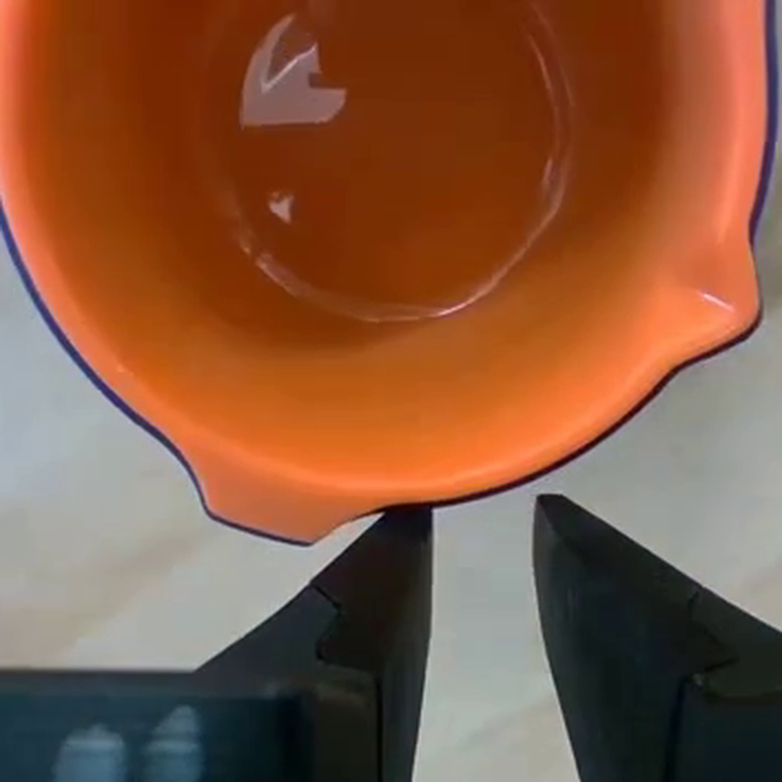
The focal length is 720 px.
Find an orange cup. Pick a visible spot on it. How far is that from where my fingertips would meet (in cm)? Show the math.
Where the fingertips would meet: at (492, 530), depth ≈ 11.0 cm
Orange cup: at (379, 211), depth ≈ 13.0 cm
Ahead = object depth − fingertip depth = 13.0 − 11.0 = 2.0 cm
Right of the fingertips ≈ -1.8 cm
Down from the fingertips ≈ -5.4 cm
Straight-line distance = √(ahead² + right² + down²) = √(2.0² + (-1.8)² + (-5.4)²) = 6.0 cm
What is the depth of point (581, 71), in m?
0.12
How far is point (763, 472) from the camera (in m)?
0.16
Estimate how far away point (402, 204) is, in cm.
13.0
